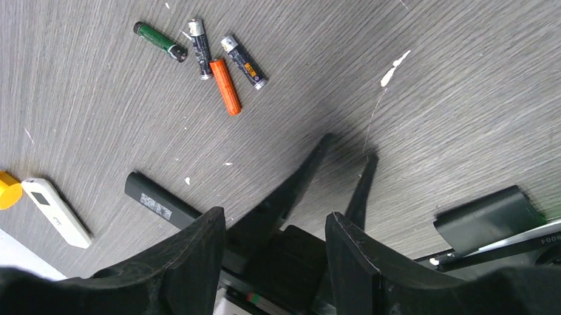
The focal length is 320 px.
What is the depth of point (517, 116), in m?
0.188
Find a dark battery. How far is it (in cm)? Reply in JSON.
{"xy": [236, 52], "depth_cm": 22.1}
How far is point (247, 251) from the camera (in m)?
0.175
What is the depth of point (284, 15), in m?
0.203
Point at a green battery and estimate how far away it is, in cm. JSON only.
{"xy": [145, 31], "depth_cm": 23.7}
